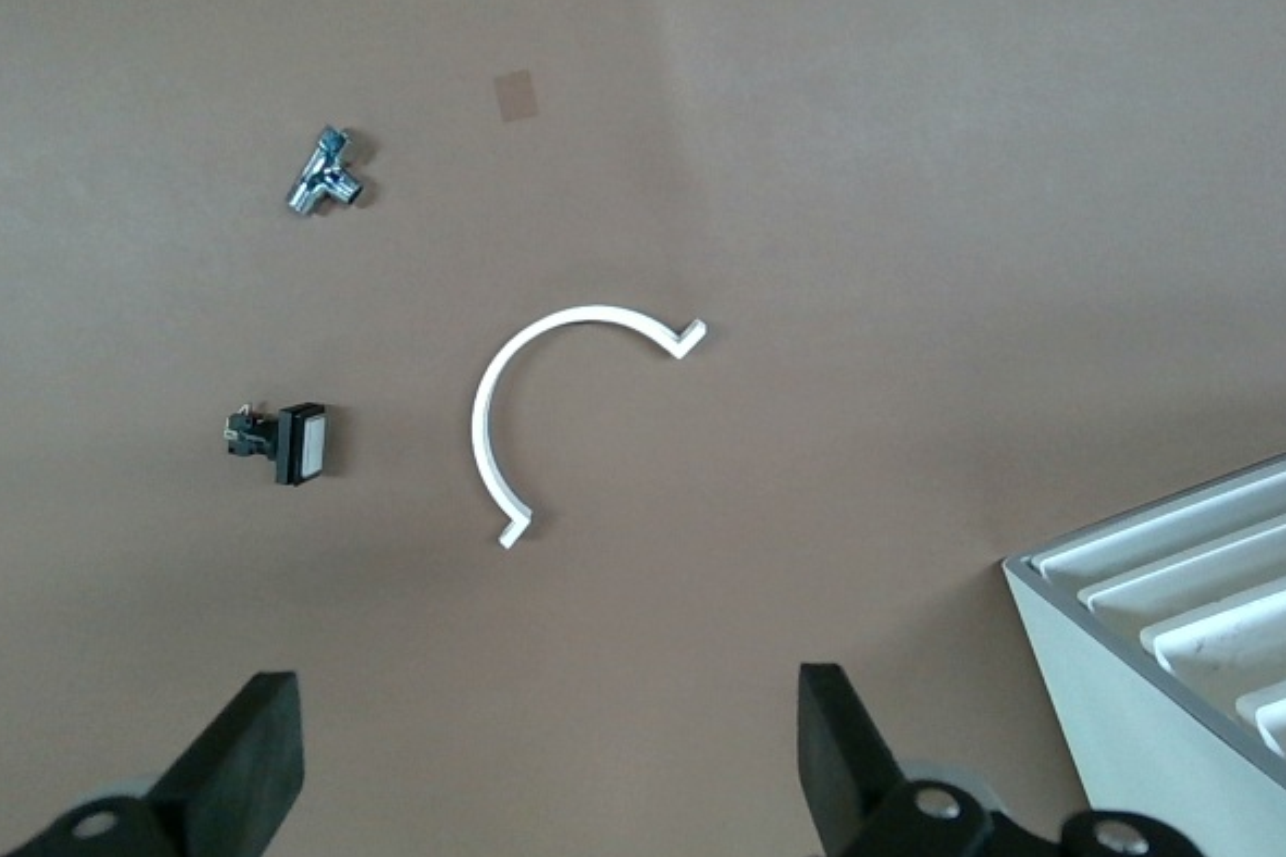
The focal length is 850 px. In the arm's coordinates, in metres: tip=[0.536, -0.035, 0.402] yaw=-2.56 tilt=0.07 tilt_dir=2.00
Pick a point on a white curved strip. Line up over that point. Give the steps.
White curved strip: pixel (675, 344)
Spot straight below the gripper: (598, 366)
Error right in the picture ≈ 0.051 m
Error up in the picture ≈ 0.016 m
Picture right, in the arm's axes = (cos(yaw), sin(yaw)) = (cos(-2.56), sin(-2.56)) = (-0.836, -0.549)
Picture up, in the arm's axes = (-sin(yaw), cos(yaw)) = (0.549, -0.836)
Move = error right × picture right + error up × picture up = 0.051 × (-0.836, -0.549) + 0.016 × (0.549, -0.836) = (-0.034, -0.041) m
Target = tip + move = (0.536, -0.035) + (-0.034, -0.041) = (0.502, -0.076) m
Length of the move = √((-0.034)² + (-0.041)²) = 0.053 m
Lined up to begin with (within 0.02 m)? 0.053 ≥ 0.02, so no
